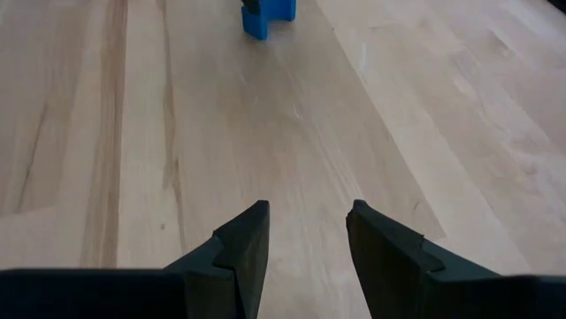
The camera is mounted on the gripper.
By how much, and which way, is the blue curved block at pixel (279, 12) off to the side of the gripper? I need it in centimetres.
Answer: Left 1.7cm
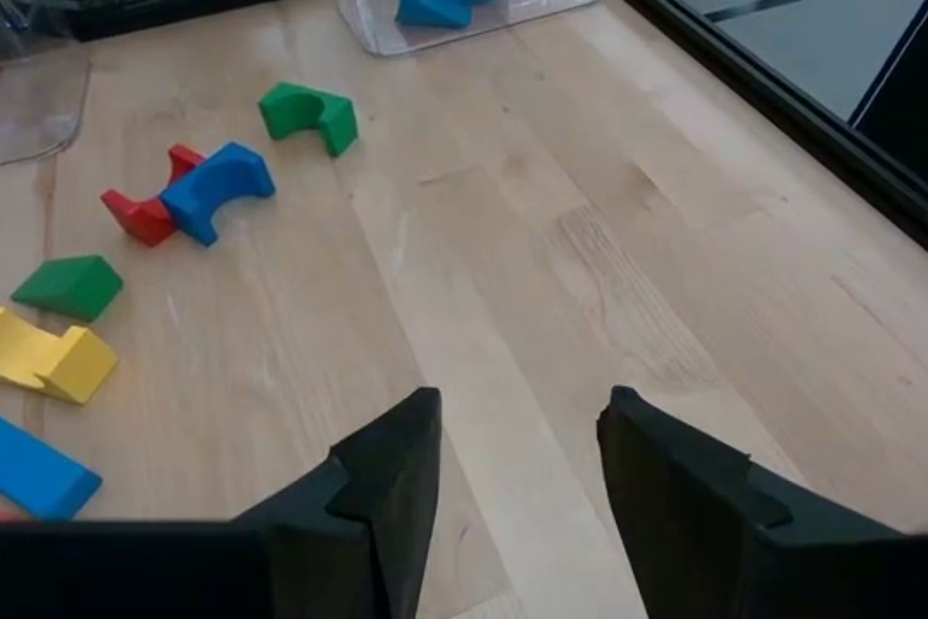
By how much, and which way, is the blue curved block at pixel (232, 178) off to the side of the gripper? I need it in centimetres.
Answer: Left 16.8cm
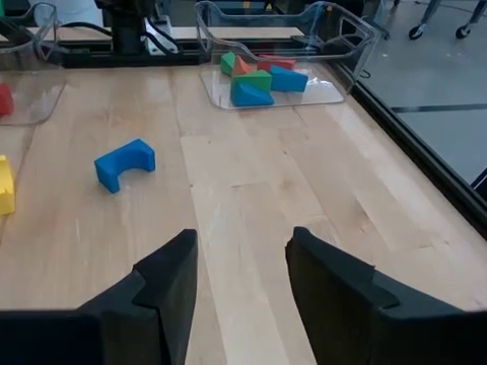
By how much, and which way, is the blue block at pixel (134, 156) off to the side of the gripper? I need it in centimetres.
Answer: Left 10.2cm
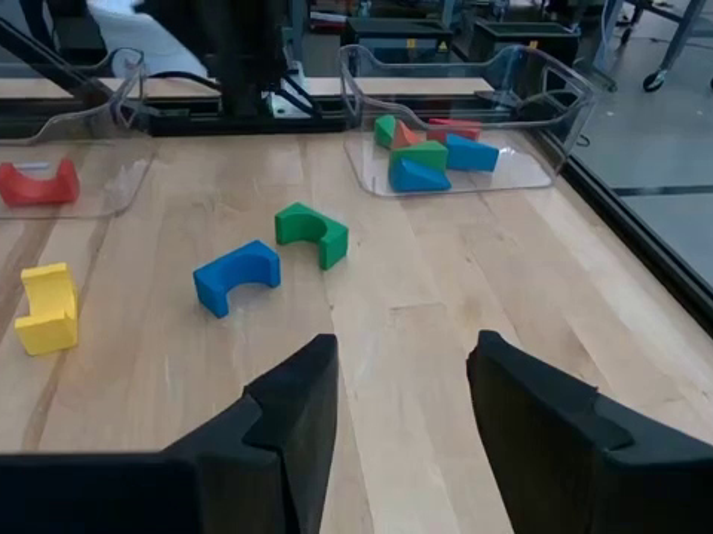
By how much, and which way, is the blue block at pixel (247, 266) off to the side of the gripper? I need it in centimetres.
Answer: Left 10.1cm
